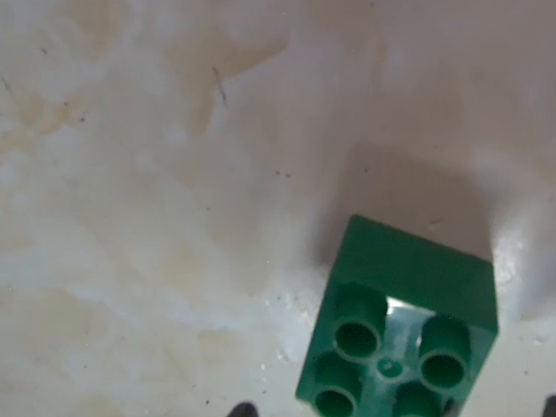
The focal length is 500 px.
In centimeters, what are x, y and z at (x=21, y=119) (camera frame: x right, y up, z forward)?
(-5.4, 1.9, 12.6)

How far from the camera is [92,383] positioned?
0.162 metres

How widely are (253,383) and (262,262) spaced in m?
0.037

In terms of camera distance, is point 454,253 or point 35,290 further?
point 35,290

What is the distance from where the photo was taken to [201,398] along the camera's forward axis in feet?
0.494

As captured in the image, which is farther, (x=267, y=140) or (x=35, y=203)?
(x=35, y=203)

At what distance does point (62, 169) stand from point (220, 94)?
4.5 cm

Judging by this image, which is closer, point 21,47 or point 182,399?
point 21,47

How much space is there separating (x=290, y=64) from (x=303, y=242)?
3.8cm

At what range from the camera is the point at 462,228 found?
0.330 ft

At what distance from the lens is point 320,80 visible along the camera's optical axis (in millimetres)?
97

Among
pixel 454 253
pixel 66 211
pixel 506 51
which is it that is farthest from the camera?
pixel 66 211

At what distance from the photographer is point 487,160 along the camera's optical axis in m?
0.092

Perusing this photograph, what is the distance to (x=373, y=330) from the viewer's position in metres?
0.091

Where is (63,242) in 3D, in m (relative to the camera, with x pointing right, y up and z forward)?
(-0.049, -0.007, 0.139)

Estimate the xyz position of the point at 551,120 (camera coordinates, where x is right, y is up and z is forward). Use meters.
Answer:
(0.051, 0.015, 0.084)

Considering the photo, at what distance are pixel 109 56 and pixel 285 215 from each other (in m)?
0.047

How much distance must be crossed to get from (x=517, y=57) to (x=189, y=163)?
0.236ft

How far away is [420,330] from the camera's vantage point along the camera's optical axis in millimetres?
93

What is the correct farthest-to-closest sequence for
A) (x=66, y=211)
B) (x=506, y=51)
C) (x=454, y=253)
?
(x=66, y=211), (x=454, y=253), (x=506, y=51)

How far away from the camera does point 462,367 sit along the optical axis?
0.091 metres

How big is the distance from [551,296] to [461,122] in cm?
4.3

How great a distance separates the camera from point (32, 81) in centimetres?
12.0
